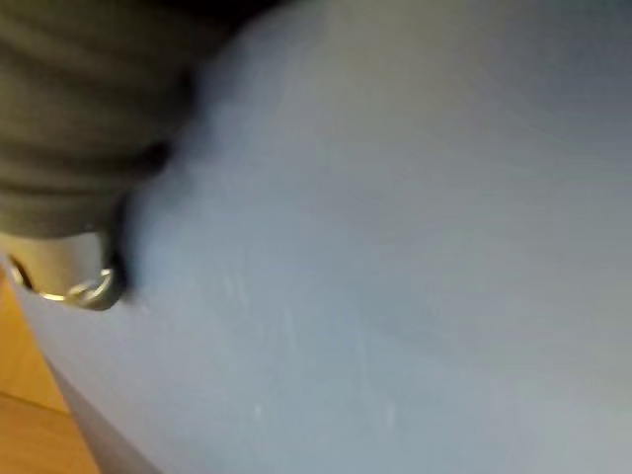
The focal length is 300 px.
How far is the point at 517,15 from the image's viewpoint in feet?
0.238

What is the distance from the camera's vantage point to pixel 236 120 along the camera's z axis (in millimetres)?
118

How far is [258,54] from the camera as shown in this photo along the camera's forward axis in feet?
0.336

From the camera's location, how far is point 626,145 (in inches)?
2.84

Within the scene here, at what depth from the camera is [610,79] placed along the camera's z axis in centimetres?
6.9

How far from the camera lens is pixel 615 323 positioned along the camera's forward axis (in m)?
0.083

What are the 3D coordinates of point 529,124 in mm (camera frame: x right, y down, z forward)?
(59, -33, 79)

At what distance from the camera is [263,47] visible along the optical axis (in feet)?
0.330

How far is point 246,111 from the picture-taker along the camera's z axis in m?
0.113

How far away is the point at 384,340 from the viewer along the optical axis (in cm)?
11.7

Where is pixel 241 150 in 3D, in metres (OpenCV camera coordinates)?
(-0.027, -0.040, 0.122)
